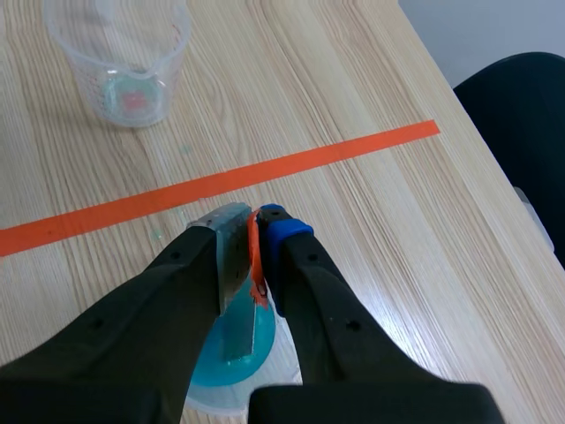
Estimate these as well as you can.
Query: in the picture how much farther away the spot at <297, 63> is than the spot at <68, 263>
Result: About 14.6 cm
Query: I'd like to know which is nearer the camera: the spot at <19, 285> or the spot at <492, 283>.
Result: The spot at <19, 285>
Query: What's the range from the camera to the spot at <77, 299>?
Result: About 24.2 cm
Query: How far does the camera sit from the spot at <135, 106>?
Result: About 27.0 cm
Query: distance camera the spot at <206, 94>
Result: About 34.4 cm
